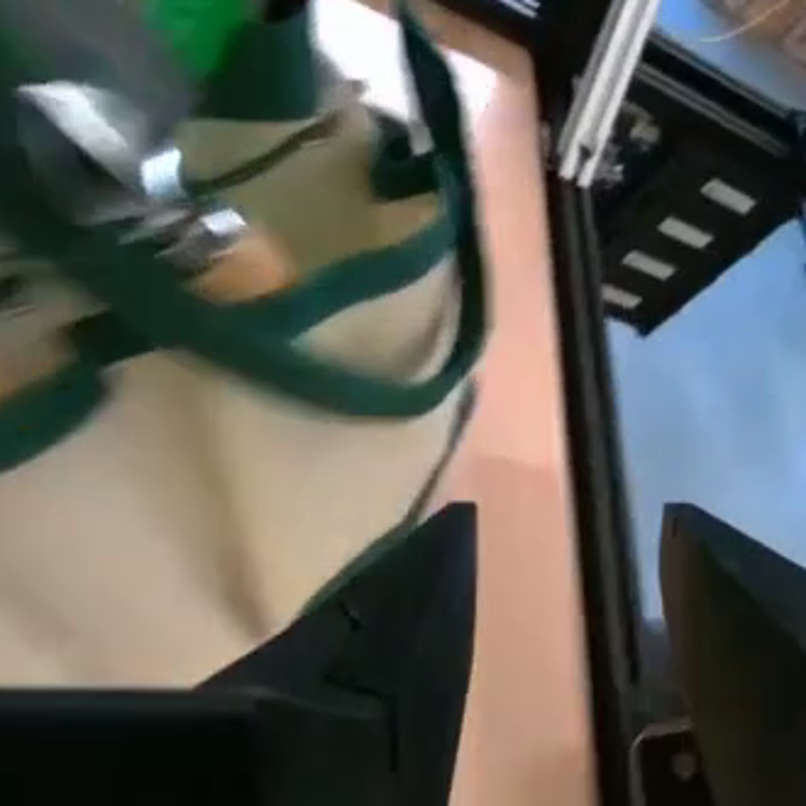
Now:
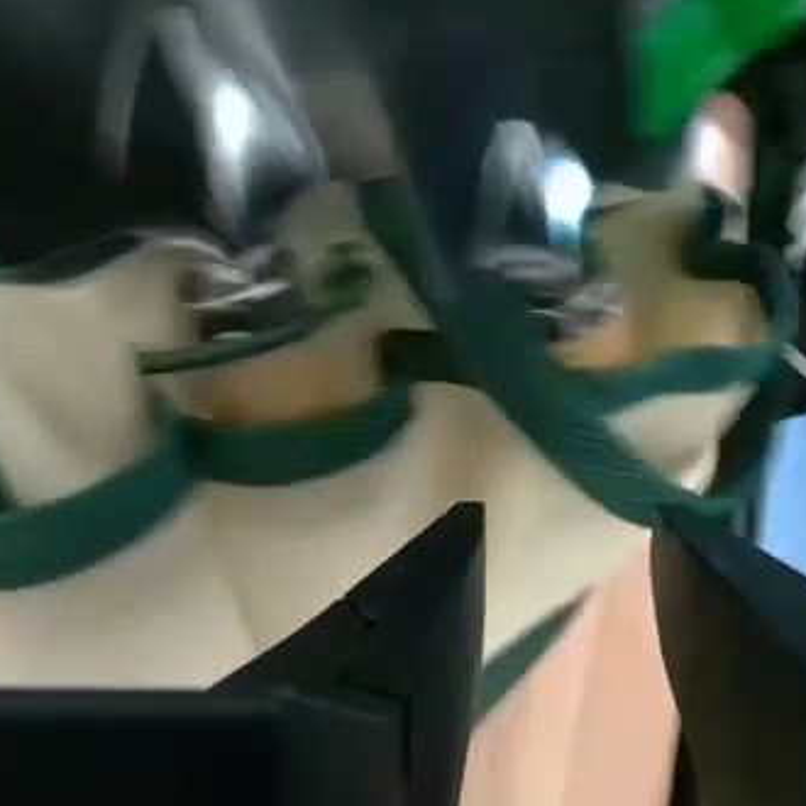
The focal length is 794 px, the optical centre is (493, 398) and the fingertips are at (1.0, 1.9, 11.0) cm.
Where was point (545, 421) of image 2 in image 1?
[240, 354]
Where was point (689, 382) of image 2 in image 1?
[376, 283]
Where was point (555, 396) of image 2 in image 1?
[237, 332]
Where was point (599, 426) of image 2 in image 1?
[301, 347]
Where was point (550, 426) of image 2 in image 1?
[248, 358]
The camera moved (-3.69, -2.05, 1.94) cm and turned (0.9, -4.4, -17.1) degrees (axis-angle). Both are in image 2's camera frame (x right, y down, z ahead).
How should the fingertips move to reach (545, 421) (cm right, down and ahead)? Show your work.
In image 1: (240, 354)
Lens distortion: small
With the camera's turn undone = (240, 354) rotated by (-0.9, 4.4, 17.1) degrees = (327, 305)
Shift in x = 327 - 545 = -218 px
Pixels from centre = 327 - 493 = -166 px
Depth = (focal length · move right - pixels from centre · move ahead) / shift = (794 · (-3.69) - (-166) · 1.94) / (-218) = (-2929.86 - (-322.04)) / (-218) = -2607.82 / (-218) = 12.0 cm
Right of the camera = (x - centre x) · depth / focal length = (545 - 493) · 12.0 / 794 = 0.8 cm
Down from the camera = (y - centre y) · depth / focal length = (421 - 398) · 12.0 / 794 = 0.3 cm
Offset = (right, down, depth) - fingertips = (0.8, 0.3, 12.0) - (1.0, 1.9, 11.0) = (-0.2, -1.6, 1.0) cm
Would the fingertips close on that exact spot? no
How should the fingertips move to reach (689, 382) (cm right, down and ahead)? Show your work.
In image 1: (376, 283)
Lens distortion: small
With the camera's turn undone = (376, 283) rotated by (-0.9, 4.4, 17.1) degrees = (474, 276)
Shift in x = 474 - 689 = -215 px
Pixels from centre = 474 - 493 = -19 px
Depth = (focal length · move right - pixels from centre · move ahead) / shift = (794 · (-3.69) - (-19) · 1.94) / (-215) = (-2929.86 - (-36.86)) / (-215) = -2893 / (-215) = 13.5 cm
Right of the camera = (x - centre x) · depth / focal length = (689 - 493) · 13.5 / 794 = 3.3 cm
Down from the camera = (y - centre y) · depth / focal length = (382 - 398) · 13.5 / 794 = -0.3 cm
Offset = (right, down, depth) - fingertips = (3.3, -0.3, 13.5) - (1.0, 1.9, 11.0) = (2.3, -2.2, 2.5) cm
Would the fingertips close on that exact spot? no
